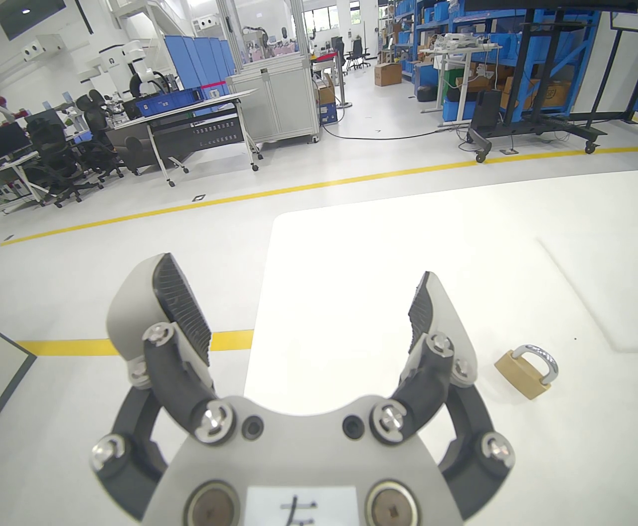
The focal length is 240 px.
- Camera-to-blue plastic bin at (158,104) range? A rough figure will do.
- 2.29 m
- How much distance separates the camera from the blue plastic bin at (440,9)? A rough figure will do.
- 3.37 m
